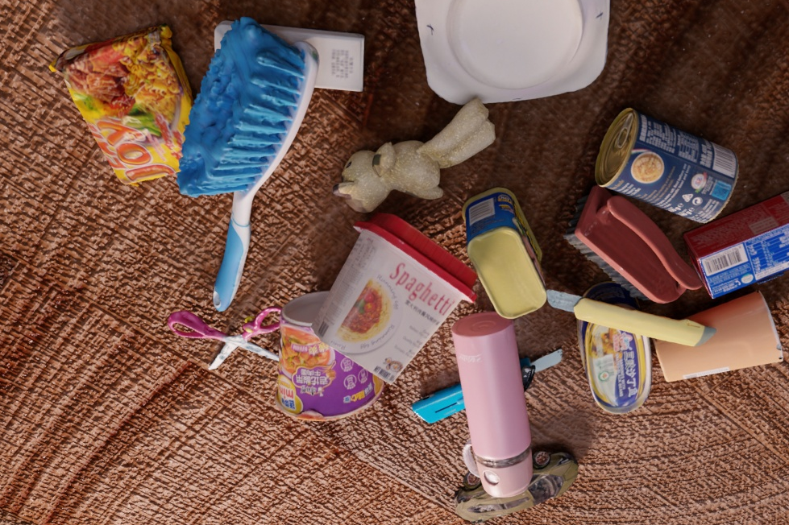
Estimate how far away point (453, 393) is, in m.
0.824
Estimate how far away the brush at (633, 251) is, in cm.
72.4
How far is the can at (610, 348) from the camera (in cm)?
80.0
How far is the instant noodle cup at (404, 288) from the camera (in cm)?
67.0
